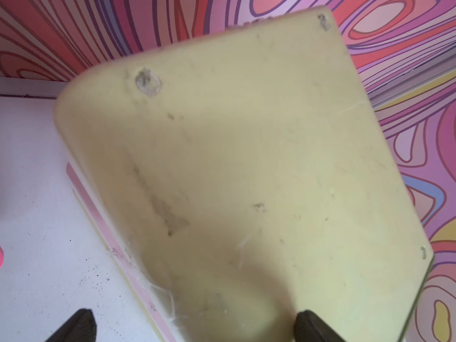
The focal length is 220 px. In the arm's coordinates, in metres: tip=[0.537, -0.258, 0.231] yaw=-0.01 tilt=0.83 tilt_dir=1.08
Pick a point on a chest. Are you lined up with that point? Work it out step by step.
Chest: pixel (242, 166)
Where the gripper would land if lowered vertically: (200, 323)
Error right in the image: about 0.012 m
Error up in the image: about 0.062 m
Image right, in the arm's axes = (cos(yaw), sin(yaw)) = (cos(-0.01), sin(-0.01)) = (1.000, -0.010)
Image up, in the arm's axes = (-sin(yaw), cos(yaw)) = (0.010, 1.000)
Move = error right * image right + error up * image up = 0.012 * (1.000, -0.010) + 0.062 * (0.010, 1.000) = (0.013, 0.062) m
Goal = tip + move = (0.537, -0.258) + (0.013, 0.062) = (0.550, -0.196) m
Length of the move = sqrt(0.013^2 + 0.062^2) = 0.063 m
Lined up (within 0.02 m)? 0.063 >= 0.02, so no
